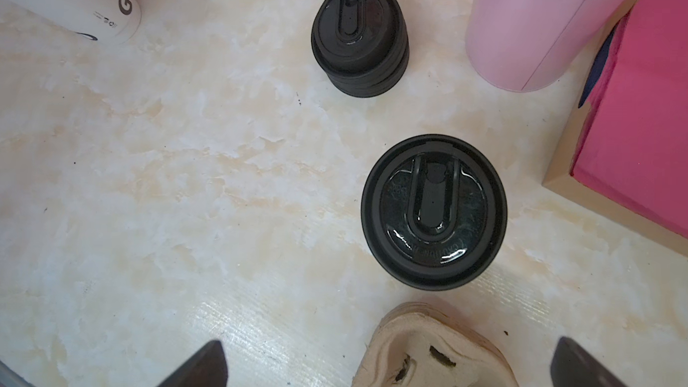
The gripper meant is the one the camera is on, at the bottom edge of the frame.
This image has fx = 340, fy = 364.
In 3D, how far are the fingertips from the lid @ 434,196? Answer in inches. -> roughly 4.3 inches
